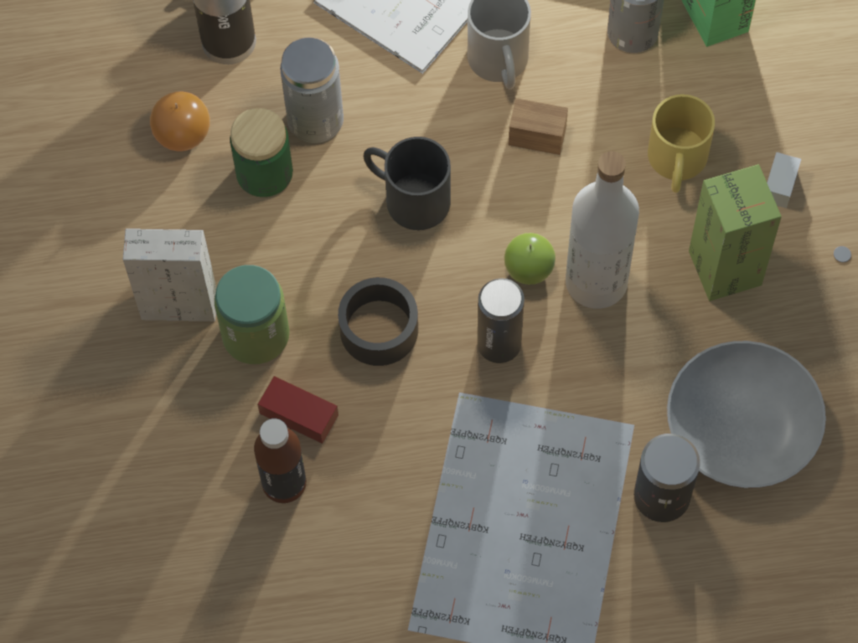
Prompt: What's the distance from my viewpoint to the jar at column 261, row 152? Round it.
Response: Depth: 9 ft.

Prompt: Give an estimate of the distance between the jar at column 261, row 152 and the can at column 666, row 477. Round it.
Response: That's roughly 2 ft.

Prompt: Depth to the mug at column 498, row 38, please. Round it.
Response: I'd estimate 9 ft.

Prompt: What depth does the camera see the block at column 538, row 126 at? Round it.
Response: Roughly 9 ft.

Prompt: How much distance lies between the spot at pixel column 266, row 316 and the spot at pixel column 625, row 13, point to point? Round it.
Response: I'd say 2 ft.

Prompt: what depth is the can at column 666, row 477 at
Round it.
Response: It's roughly 8 ft from the lens.

